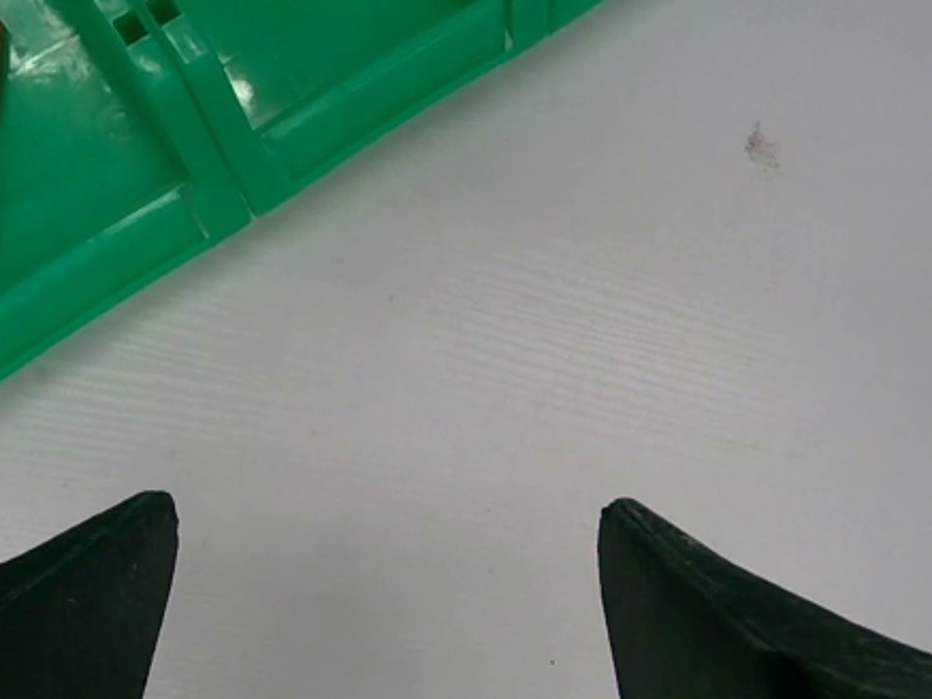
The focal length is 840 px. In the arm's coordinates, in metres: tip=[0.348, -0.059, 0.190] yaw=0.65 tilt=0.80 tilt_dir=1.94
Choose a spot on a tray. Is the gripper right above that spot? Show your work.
Tray: at (357, 96)
Where the gripper would land: (270, 409)
Offset right in the picture ≈ 0.023 m
Offset up in the picture ≈ 0.103 m
Picture right, in the arm's axes = (cos(yaw), sin(yaw)) = (cos(0.65), sin(0.65)) = (0.796, 0.605)
Picture up, in the arm's axes = (-sin(yaw), cos(yaw)) = (-0.605, 0.796)
Move = offset right × picture right + offset up × picture up = 0.023 × (0.796, 0.605) + 0.103 × (-0.605, 0.796) = (-0.044, 0.096) m
Target = tip + move = (0.348, -0.059) + (-0.044, 0.096) = (0.304, 0.037) m
Length of the move = √((-0.044)² + 0.096²) = 0.106 m
Lined up (within 0.02 m)? 0.106 ≥ 0.02, so no
